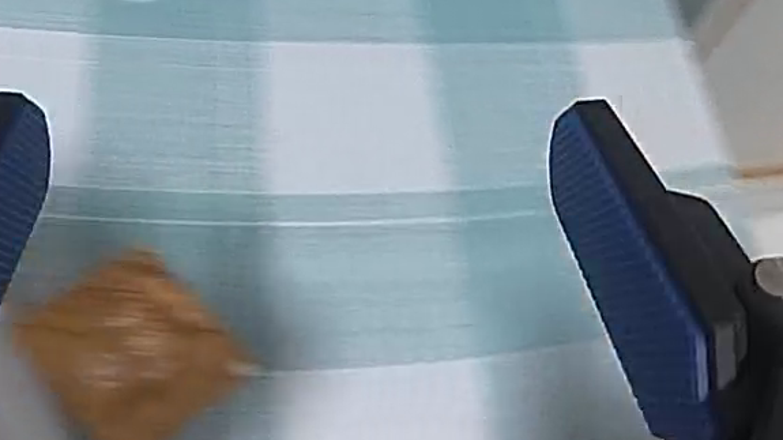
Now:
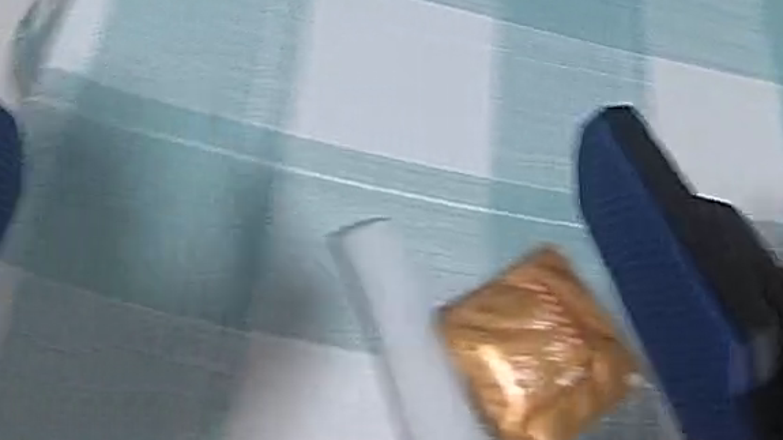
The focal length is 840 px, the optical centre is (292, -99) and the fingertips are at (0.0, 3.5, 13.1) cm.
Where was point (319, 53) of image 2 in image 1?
out of view
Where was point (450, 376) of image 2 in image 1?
[30, 377]
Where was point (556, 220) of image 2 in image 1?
[149, 218]
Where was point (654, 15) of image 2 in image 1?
out of view
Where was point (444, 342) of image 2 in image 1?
[22, 345]
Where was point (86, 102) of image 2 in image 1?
out of view
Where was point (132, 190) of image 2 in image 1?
out of view
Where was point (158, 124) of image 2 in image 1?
out of view
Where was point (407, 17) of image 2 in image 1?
[2, 46]
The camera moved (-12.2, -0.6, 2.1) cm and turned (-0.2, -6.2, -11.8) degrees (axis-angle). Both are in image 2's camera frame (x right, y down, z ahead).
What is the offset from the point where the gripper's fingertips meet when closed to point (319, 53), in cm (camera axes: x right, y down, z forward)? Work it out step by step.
In image 1: out of view, so can't triangulate
Estimated depth: about 26.5 cm
Right of the camera = (x - centre x) * depth / focal length = (319 - 292) * 26.5 / 840 = 0.9 cm
Down from the camera = (y - centre y) * depth / focal length = (53 - (-99)) * 26.5 / 840 = 4.8 cm
From the fingertips = (right, down, depth) - fingertips = (0.9, 4.8, 26.5) - (0.0, 3.5, 13.1) = (0.9, 1.3, 13.4) cm
Would closing now pinch that exact spot? no
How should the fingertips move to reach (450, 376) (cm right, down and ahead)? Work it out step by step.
In image 1: (30, 377)
Lens distortion: too large to triangulate
Estimated depth: about 19.7 cm
Right of the camera: about 4.2 cm
Down from the camera: about 12.8 cm
From the fingertips = (right, down, depth) - fingertips = (4.2, 12.8, 19.7) - (0.0, 3.5, 13.1) = (4.2, 9.3, 6.6) cm
Would closing now pinch that exact spot? no
